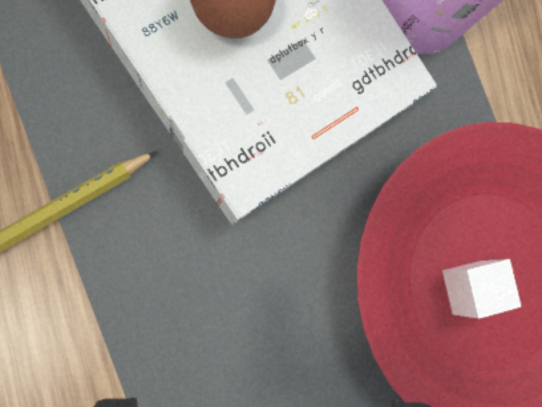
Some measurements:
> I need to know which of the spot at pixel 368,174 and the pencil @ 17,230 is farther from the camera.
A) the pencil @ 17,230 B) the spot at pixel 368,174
B
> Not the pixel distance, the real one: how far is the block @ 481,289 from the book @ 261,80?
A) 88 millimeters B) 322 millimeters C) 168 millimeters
C
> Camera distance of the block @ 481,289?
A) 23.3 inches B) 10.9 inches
B
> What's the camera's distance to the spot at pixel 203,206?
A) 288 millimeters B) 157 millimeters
A
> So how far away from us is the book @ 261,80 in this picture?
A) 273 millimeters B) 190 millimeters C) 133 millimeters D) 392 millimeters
A
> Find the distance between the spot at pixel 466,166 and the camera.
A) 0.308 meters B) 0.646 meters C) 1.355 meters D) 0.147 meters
A
